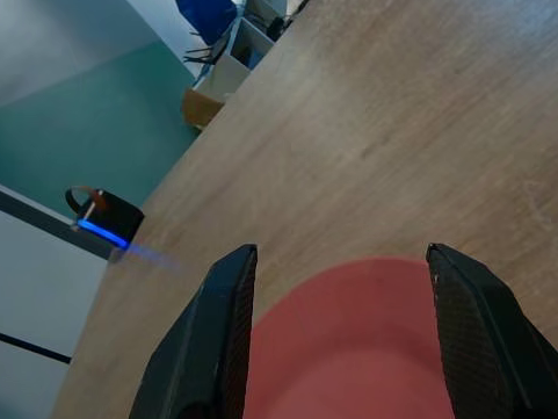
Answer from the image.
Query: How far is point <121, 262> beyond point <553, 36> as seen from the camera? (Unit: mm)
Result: About 503 mm
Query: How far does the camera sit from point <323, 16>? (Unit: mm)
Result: About 483 mm
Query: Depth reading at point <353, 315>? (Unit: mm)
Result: About 200 mm
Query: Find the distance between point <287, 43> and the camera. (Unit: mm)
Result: About 549 mm
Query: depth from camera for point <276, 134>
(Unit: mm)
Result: About 414 mm
